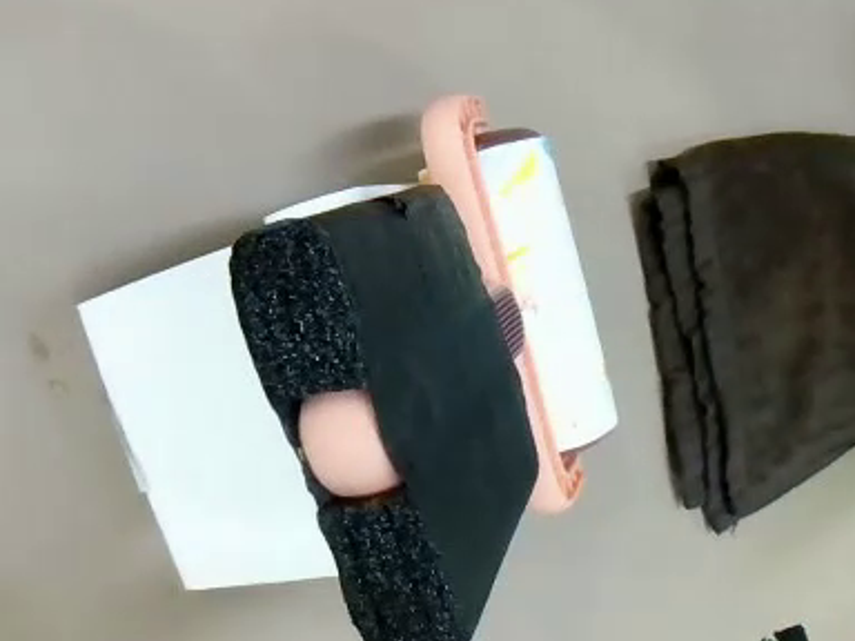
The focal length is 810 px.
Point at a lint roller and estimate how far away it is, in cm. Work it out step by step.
Pixel: (495, 176)
Endpoints: (469, 96), (578, 451)
Apparent size = √((578 − 469)² + (451 − 96)²) = 371 px
Real size ≈ 11.8 cm
Depth = focal length × real size / apparent size = 810 × 11.8 / 371 = 25.8 cm
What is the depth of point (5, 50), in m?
0.22
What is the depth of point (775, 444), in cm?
37.0
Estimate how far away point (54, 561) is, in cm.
24.2
